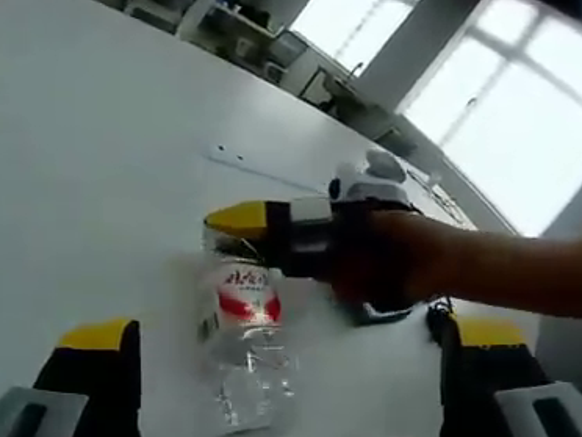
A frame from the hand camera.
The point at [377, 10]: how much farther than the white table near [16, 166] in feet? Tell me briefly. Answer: I'd say 9.9 feet.
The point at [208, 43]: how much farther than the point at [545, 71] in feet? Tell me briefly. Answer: I'd say 7.1 feet.
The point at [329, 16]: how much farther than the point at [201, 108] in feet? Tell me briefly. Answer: I'd say 10.5 feet.
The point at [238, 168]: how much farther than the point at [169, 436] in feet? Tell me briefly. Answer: I'd say 1.0 feet.
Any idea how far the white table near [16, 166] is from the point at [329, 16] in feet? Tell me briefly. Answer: Roughly 14.7 feet.
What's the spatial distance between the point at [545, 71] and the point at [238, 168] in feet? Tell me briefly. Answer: Estimated: 9.3 feet.
